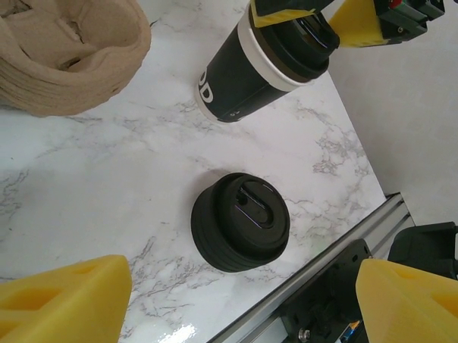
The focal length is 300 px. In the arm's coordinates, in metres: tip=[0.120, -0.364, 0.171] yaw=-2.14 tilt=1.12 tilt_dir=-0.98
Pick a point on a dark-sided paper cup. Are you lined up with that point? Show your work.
Dark-sided paper cup: pixel (243, 72)
Where the gripper would land, going straight down: (100, 300)
Offset right in the image ≈ 0.056 m
Offset up in the image ≈ 0.187 m
Image right, in the arm's axes = (cos(yaw), sin(yaw)) = (cos(-2.14), sin(-2.14)) = (-0.539, -0.842)
Image up, in the arm's axes = (-sin(yaw), cos(yaw)) = (0.842, -0.539)
Move = offset right × image right + offset up × image up = 0.056 × (-0.539, -0.842) + 0.187 × (0.842, -0.539) = (0.127, -0.148) m
Target = tip + move = (0.120, -0.364) + (0.127, -0.148) = (0.247, -0.512) m
Length of the move = √(0.127² + (-0.148)²) = 0.195 m
Lined up (within 0.02 m)? 0.195 ≥ 0.02, so no
